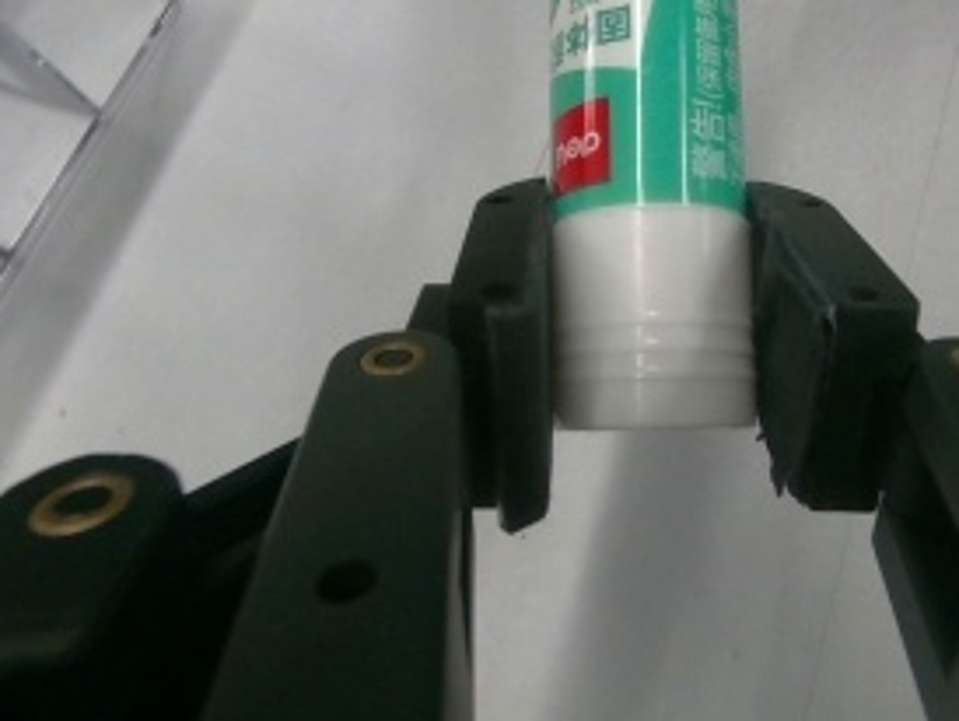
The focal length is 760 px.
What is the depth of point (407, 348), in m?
0.072
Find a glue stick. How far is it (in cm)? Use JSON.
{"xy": [652, 358], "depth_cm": 8.1}
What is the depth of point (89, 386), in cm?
17.2
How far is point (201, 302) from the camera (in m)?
0.178
